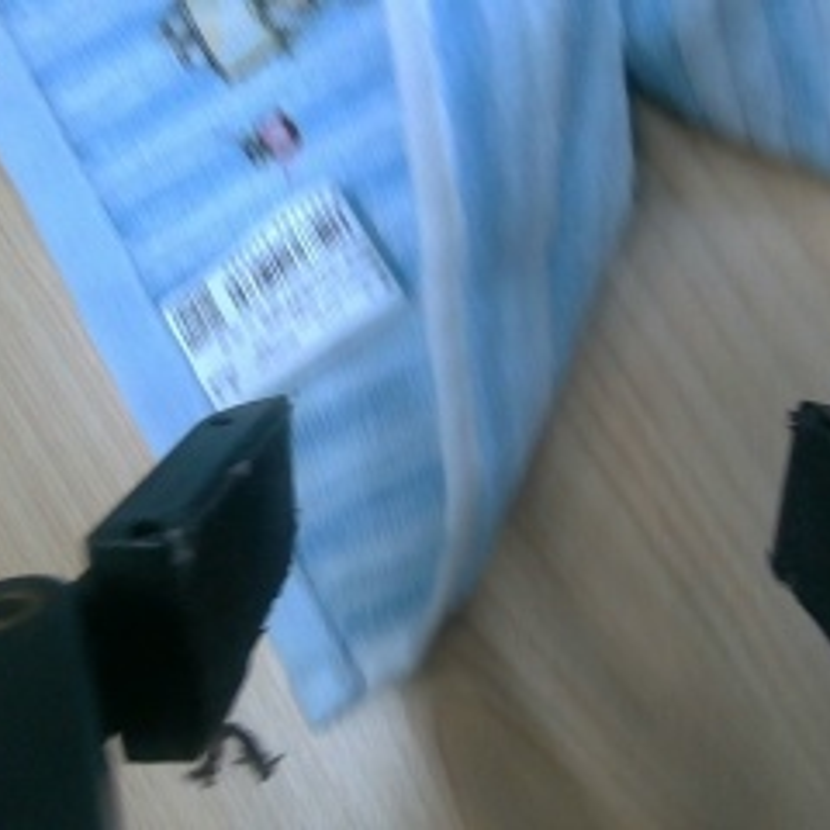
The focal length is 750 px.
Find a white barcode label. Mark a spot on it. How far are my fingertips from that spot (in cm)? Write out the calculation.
Where the fingertips would meet: pixel (521, 458), depth ~ 11.2 cm
White barcode label: pixel (281, 292), depth ~ 14.1 cm
Ahead = object depth - fingertip depth = 14.1 - 11.2 = 2.9 cm
Right of the fingertips ~ -4.3 cm
Down from the fingertips ~ -2.9 cm
Total distance = sqrt(ahead**2 + right**2 + down**2) = sqrt(2.9**2 + (-4.3)**2 + (-2.9)**2) = 5.9 cm
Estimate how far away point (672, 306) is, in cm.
13.9
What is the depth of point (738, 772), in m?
0.128
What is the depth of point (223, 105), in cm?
14.8
